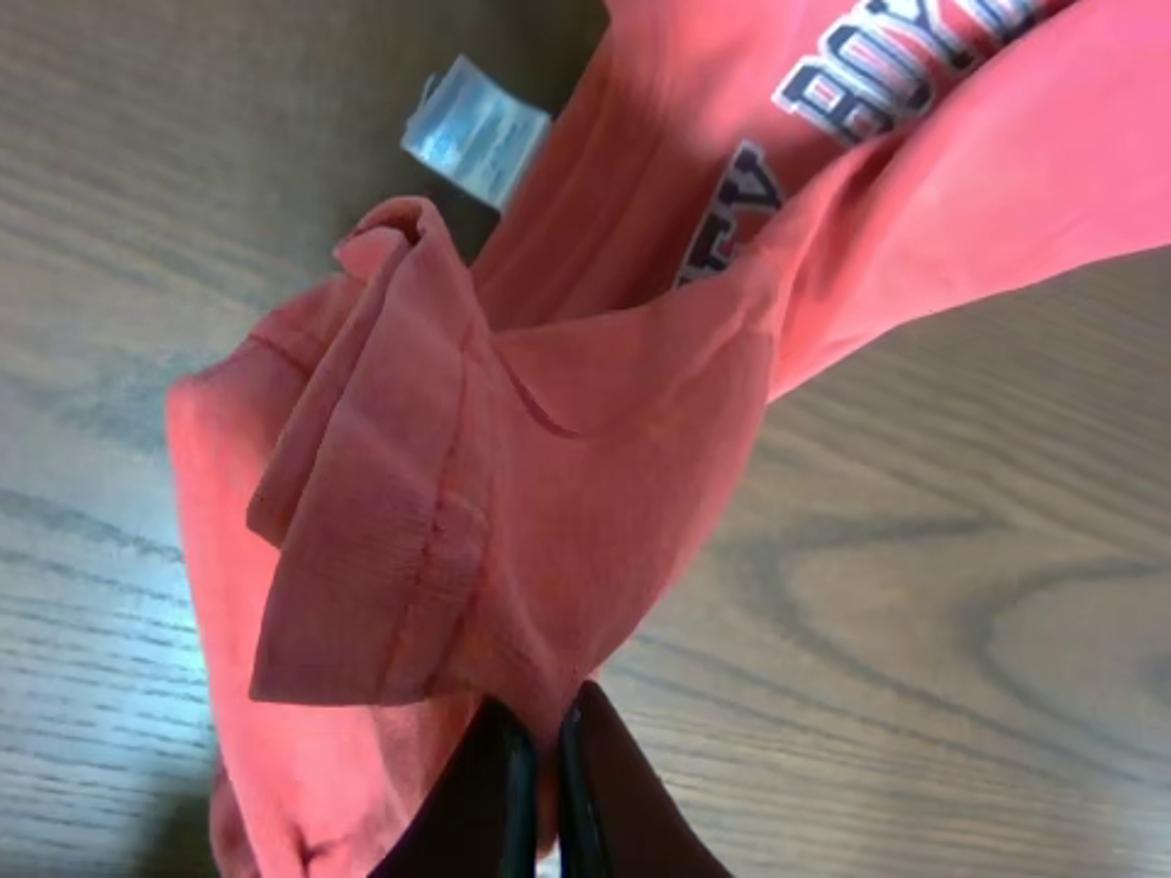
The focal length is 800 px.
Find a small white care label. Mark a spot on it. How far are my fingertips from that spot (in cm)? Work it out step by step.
Where the fingertips would meet: pixel (540, 720), depth: about 9.5 cm
Small white care label: pixel (474, 130), depth: about 24.4 cm
Forward = object depth - fingertip depth = 24.4 - 9.5 = 14.9 cm
Right of the fingertips: about -2.2 cm
Down from the fingertips: about -12.9 cm
Straight-line distance = sqrt(forward^2 + right^2 + down^2) = sqrt(14.9^2 + (-2.2)^2 + (-12.9)^2) = 19.8 cm
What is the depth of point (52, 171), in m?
0.225
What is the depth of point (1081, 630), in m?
0.319
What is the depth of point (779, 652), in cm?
29.1
